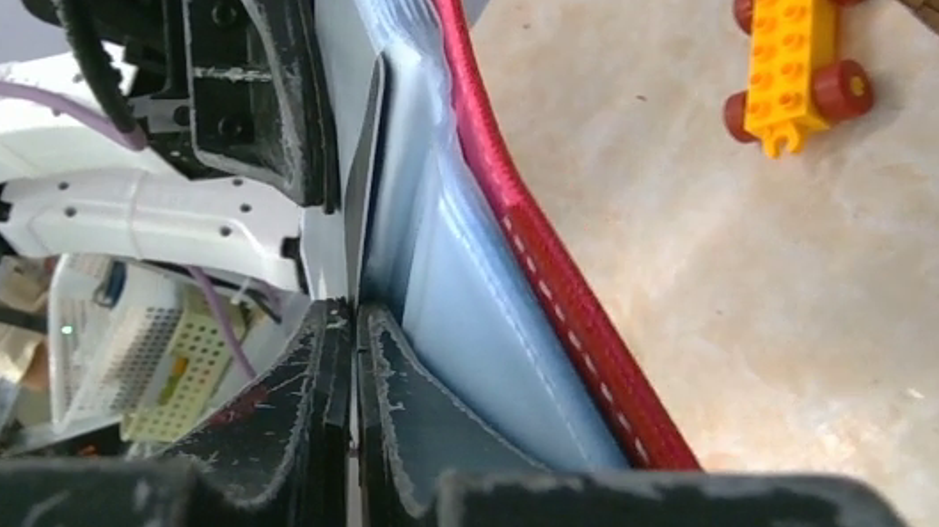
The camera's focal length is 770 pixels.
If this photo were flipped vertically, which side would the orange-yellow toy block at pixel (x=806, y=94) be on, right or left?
Right.
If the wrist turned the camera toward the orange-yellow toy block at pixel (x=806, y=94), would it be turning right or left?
Right.
